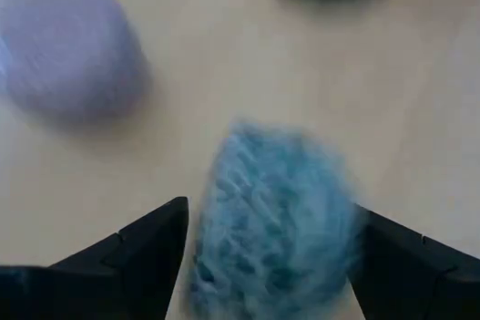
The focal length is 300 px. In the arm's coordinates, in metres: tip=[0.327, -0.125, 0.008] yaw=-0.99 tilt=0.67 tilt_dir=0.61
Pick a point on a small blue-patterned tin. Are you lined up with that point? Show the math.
Small blue-patterned tin: at (274, 215)
Where the gripper would land if lowered vertically: (258, 210)
Gap right in the image ≈ 0.003 m
Gap up in the image ≈ -0.005 m
Image right, in the arm's axes = (cos(yaw), sin(yaw)) = (cos(-0.99), sin(-0.99)) = (0.549, -0.836)
Image up, in the arm's axes = (-sin(yaw), cos(yaw)) = (0.836, 0.549)
Move = gap right · image right + gap up · image up = 0.003 · (0.549, -0.836) + (-0.005) · (0.836, 0.549) = (-0.003, -0.005) m
Goal = tip + move = (0.327, -0.125) + (-0.003, -0.005) = (0.324, -0.130) m
Distance to move = √((-0.003)² + (-0.005)²) = 0.006 m
Lined up (within 0.02 m)? 0.006 < 0.02, so yes
